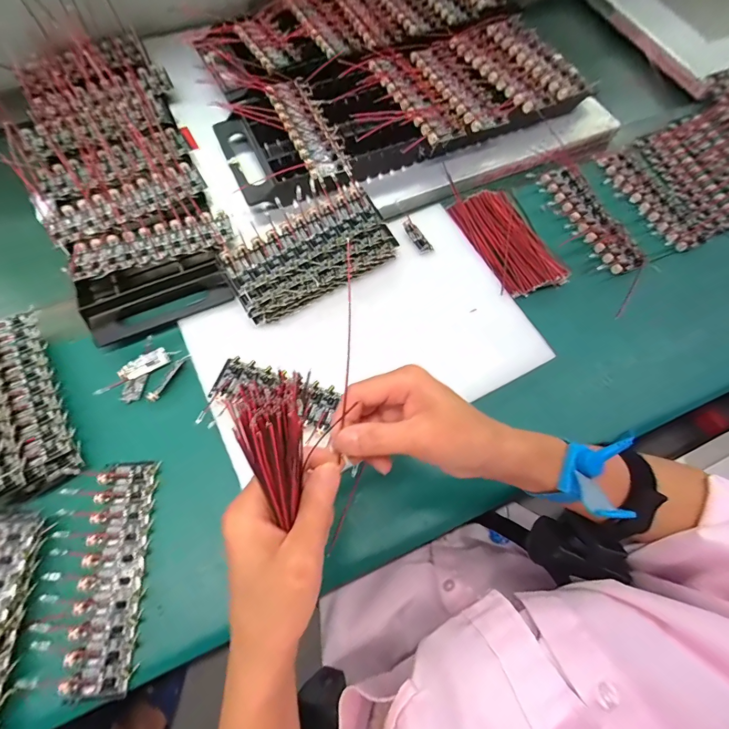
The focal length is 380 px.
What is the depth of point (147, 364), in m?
0.356
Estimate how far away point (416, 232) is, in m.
0.412
